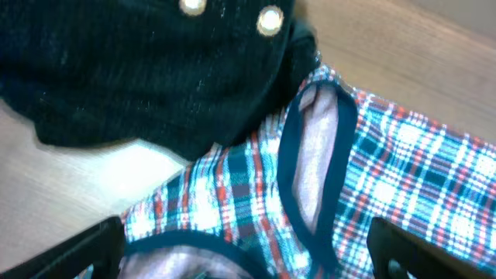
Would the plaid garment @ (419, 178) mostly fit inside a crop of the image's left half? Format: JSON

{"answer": "no"}

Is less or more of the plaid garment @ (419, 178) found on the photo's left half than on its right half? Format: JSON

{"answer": "less"}

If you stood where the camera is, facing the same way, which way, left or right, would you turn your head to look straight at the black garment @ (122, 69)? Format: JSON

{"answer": "left"}

